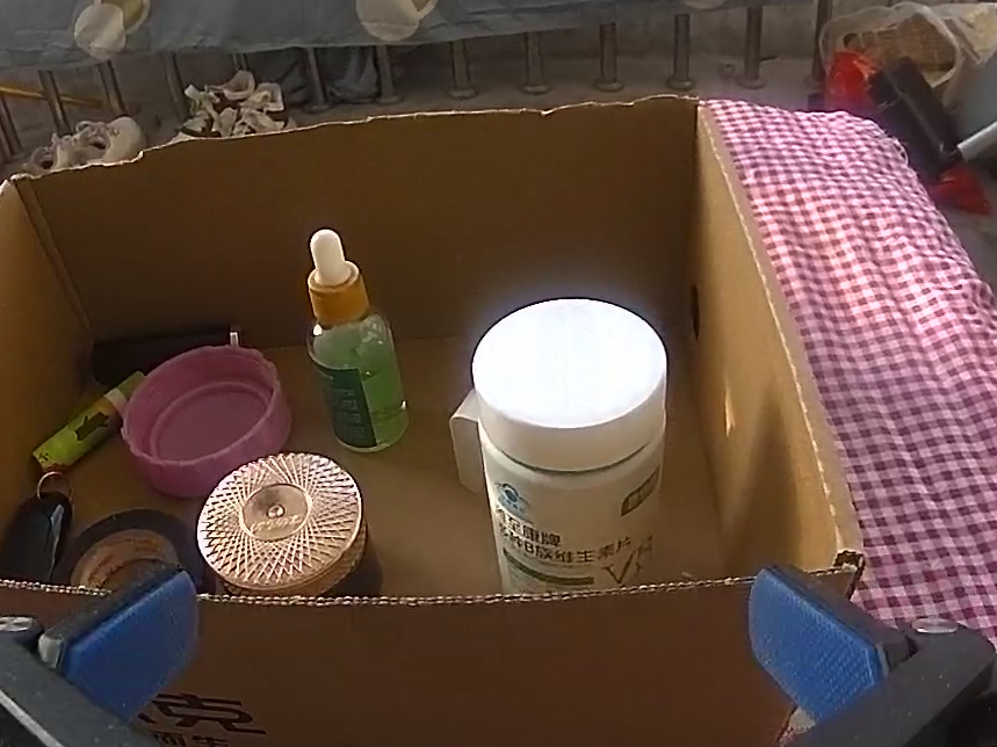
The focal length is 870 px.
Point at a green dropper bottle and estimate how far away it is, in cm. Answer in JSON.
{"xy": [354, 352], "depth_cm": 30.9}
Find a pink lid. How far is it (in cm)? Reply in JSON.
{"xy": [206, 420], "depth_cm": 34.7}
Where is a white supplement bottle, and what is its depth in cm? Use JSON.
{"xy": [572, 454], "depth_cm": 20.8}
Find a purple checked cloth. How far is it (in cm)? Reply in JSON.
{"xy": [925, 339], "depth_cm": 36.0}
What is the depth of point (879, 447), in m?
0.322
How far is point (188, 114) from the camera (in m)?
1.628
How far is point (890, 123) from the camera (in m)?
0.857
